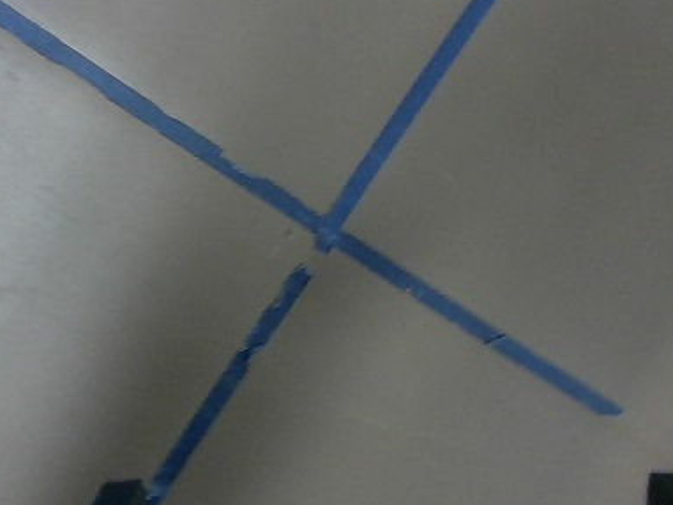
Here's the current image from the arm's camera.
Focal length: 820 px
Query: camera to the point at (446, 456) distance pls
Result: Around 43.8 cm.
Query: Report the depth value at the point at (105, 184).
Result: Around 36.8 cm.
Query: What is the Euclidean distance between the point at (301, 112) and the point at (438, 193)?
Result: Around 8.0 cm.
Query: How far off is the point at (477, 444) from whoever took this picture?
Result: Around 44.0 cm.
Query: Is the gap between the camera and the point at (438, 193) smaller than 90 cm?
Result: Yes.
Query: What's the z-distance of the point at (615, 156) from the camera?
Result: Around 41.7 cm.
